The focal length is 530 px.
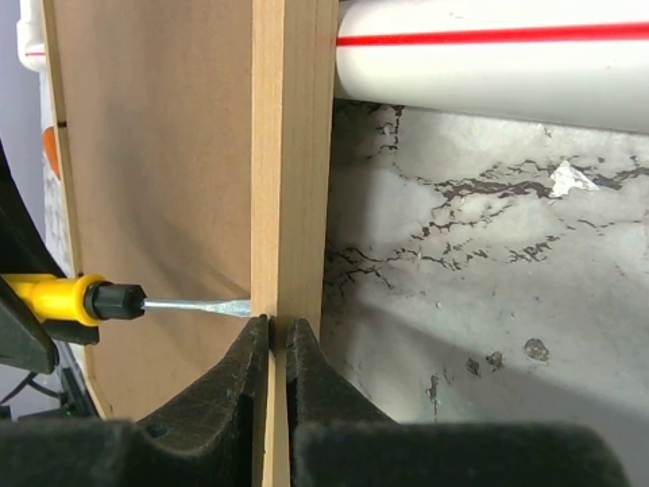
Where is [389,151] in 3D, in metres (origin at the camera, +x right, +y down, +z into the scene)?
(0.018, -0.026, 0.154)

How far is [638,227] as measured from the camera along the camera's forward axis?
0.101 meters

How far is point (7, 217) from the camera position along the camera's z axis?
0.679 ft

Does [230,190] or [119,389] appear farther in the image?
[119,389]

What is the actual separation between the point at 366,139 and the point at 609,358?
8.9cm

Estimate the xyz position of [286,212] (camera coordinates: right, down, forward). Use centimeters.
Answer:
(-1.0, -0.8, 13.6)

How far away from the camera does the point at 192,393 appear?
9.1 cm

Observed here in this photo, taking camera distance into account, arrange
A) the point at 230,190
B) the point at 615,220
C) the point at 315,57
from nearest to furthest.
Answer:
the point at 615,220, the point at 315,57, the point at 230,190

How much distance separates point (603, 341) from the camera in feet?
0.351

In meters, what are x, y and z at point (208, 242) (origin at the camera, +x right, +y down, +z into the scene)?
(-0.044, 0.000, 0.198)

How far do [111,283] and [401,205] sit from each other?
0.362ft

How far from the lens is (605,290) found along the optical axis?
0.349 ft

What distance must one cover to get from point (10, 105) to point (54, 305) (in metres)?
0.639

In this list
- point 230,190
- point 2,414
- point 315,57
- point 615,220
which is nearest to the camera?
point 615,220

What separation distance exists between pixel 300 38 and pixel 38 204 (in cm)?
74.2

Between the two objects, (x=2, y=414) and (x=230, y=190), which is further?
(x=2, y=414)

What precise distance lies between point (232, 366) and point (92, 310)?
4.06 inches

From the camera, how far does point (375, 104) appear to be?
0.157m

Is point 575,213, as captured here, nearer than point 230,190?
Yes

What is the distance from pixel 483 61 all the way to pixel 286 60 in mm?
48

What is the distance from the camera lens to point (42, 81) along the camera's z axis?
0.673 meters

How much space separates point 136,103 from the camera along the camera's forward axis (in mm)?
239

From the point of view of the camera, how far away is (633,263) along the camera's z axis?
10.2cm
